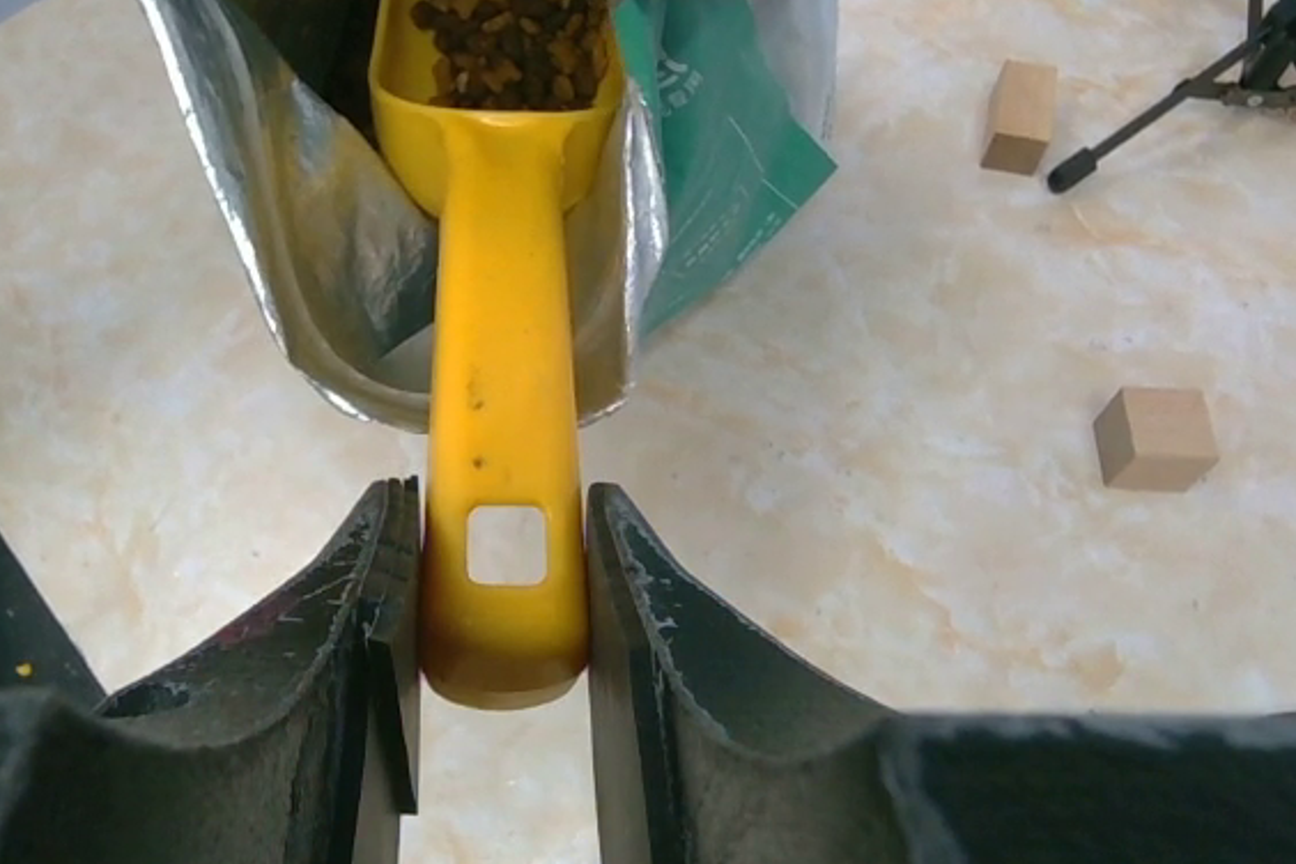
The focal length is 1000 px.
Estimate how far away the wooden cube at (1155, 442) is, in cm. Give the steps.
Actual size ≈ 4.0 cm
Endpoints: (1155, 389), (1155, 490)
Apparent size = 490 - 389 = 101 px
Depth = focal length · actual size / apparent size = 1000 · 4.0 / 101 = 39.6 cm
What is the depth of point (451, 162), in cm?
17.7
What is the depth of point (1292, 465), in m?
0.392
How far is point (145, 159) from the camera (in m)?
0.545
